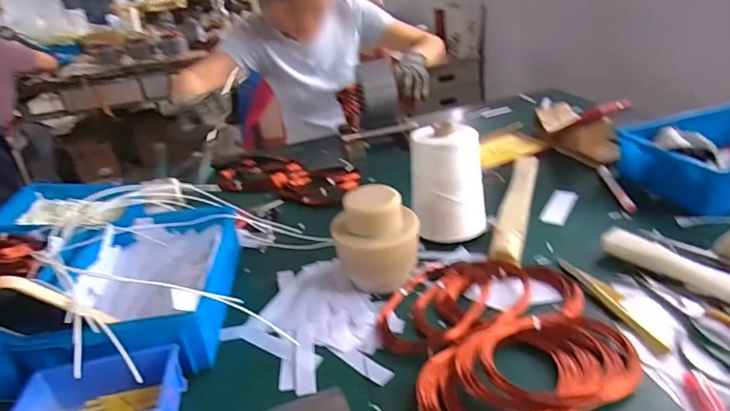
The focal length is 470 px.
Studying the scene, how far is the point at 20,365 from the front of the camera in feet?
1.699

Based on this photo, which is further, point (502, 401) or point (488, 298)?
point (488, 298)

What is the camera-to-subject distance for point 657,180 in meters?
0.766

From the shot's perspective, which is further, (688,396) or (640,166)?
(640,166)

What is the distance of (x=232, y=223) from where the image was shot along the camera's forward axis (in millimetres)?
724

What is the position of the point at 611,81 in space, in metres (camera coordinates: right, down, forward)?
(1.064, -0.534, 2.021)

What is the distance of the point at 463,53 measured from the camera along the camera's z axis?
278.5 cm

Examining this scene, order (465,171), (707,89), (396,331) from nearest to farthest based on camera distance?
(396,331) → (465,171) → (707,89)

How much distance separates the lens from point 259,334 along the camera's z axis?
0.580 metres

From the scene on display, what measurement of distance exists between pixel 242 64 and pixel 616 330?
109.8 centimetres

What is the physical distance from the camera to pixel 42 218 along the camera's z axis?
0.801 m

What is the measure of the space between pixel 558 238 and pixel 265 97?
1284 mm

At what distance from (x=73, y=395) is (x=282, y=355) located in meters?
0.230

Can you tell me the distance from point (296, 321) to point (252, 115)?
1300 mm

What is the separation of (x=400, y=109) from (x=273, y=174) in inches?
13.13

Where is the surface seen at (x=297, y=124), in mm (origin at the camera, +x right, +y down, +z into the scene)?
(-201, -241, 1397)

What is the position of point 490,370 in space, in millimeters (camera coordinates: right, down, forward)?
(125, 164, 467)

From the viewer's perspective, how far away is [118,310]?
1.978ft

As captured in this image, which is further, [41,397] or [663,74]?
[663,74]

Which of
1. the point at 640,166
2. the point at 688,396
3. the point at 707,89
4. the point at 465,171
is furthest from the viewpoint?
the point at 707,89

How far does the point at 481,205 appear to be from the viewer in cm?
71.4

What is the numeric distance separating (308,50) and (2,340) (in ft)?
3.349

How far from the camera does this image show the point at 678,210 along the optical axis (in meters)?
0.757
